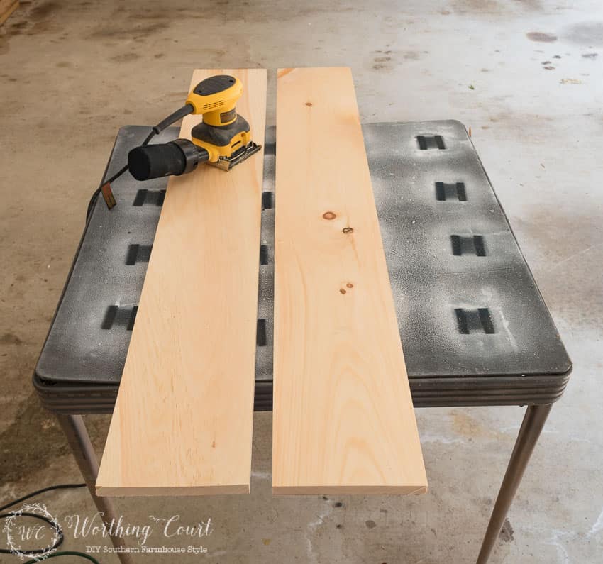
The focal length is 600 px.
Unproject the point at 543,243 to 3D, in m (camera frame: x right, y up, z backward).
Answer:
(0.84, 0.13, -2.09)

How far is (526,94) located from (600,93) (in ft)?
1.15

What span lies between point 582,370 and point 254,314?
3.80ft

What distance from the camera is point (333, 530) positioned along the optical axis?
4.46ft

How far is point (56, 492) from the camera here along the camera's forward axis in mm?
1434

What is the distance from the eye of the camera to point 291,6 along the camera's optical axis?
12.7 feet

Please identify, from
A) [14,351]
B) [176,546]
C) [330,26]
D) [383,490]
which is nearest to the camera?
[383,490]

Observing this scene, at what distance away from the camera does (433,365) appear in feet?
3.03

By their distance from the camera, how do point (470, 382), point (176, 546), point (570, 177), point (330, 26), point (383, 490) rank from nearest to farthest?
point (383, 490) < point (470, 382) < point (176, 546) < point (570, 177) < point (330, 26)

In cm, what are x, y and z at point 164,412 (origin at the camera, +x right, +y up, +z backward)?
(-18, -18, -81)

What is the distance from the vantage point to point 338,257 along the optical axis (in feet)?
3.46

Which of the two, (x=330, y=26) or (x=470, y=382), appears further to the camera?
(x=330, y=26)

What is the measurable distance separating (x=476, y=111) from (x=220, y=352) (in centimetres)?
231

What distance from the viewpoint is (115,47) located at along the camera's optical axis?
337cm

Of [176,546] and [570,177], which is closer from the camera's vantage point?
[176,546]

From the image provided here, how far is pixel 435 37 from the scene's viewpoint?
3.47m

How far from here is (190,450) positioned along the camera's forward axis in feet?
2.50

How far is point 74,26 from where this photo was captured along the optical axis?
3611mm

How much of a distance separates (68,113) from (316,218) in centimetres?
210

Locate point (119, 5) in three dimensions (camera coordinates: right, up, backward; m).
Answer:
(-1.18, 1.80, -3.90)

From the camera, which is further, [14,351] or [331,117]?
[14,351]

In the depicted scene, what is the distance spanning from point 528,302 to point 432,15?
3.22 metres

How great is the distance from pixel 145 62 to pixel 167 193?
2.29 metres
